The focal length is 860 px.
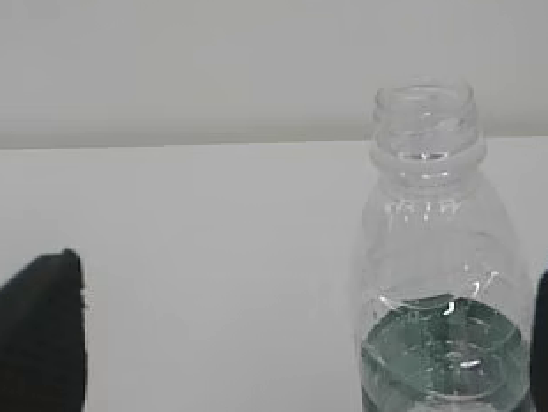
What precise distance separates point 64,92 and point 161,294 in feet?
0.773

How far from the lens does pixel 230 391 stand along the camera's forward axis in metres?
0.403

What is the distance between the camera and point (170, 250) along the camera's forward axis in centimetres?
51.1

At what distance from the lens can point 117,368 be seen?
430mm

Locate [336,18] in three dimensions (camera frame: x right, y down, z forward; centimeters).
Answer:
(4.2, -12.6, 57.3)

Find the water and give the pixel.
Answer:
[448,365]

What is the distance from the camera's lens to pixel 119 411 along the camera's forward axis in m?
0.405

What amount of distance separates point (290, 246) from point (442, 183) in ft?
0.843

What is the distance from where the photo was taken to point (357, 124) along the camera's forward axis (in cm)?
61.3

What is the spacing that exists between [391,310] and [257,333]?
185 mm

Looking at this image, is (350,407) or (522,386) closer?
(522,386)

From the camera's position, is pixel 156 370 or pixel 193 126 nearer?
pixel 156 370

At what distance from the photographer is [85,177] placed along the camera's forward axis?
60.6 centimetres

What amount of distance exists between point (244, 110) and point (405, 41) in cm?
12.8

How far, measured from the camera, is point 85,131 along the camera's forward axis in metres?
0.661

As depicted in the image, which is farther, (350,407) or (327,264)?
(327,264)

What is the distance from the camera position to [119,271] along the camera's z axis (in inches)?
19.71

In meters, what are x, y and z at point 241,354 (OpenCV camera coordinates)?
(-0.015, 0.069, 0.423)
